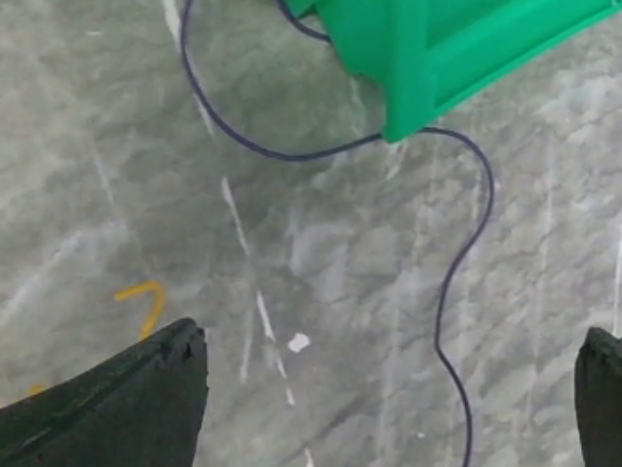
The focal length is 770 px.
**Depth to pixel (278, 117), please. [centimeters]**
Pixel (278, 117) sits about 26.5 centimeters away.

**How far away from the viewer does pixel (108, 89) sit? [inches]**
Roughly 9.7 inches.

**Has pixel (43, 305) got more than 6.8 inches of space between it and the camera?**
Yes

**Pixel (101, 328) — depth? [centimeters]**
That's 24.8 centimeters.

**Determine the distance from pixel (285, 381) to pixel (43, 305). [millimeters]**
Somewhere around 81 millimeters.

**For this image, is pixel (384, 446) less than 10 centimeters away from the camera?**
No

